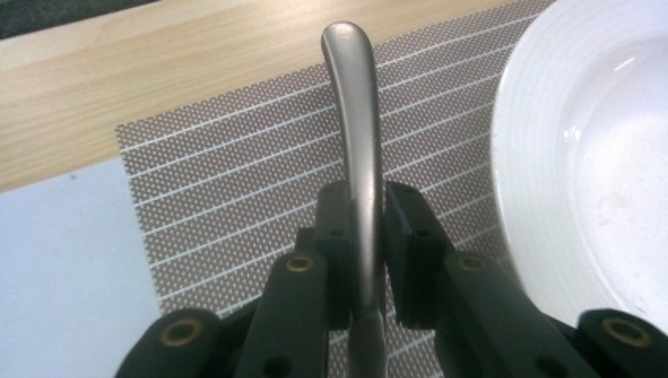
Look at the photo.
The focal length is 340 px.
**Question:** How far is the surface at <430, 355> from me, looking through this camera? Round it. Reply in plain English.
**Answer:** The distance between the lens and the surface at <430, 355> is 5 inches.

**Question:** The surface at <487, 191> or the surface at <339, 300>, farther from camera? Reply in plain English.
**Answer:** Of the surface at <487, 191> and the surface at <339, 300>, the more distant from the viewpoint is the surface at <487, 191>.

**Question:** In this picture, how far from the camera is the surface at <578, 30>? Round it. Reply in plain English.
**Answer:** Measured from the camera, the surface at <578, 30> is 5 inches away.

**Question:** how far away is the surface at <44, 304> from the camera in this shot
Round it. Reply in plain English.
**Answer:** The surface at <44, 304> is at a depth of 5 inches.

